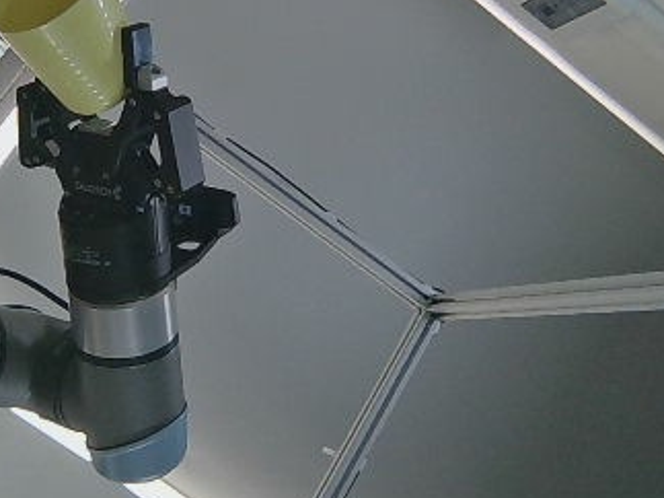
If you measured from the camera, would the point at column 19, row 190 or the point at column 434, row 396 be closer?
the point at column 19, row 190
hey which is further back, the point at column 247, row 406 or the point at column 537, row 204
the point at column 537, row 204
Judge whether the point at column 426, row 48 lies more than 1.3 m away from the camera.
yes
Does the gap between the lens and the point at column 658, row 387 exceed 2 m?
yes
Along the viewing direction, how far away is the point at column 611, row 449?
2.99 m
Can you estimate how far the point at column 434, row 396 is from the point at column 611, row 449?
0.59 m
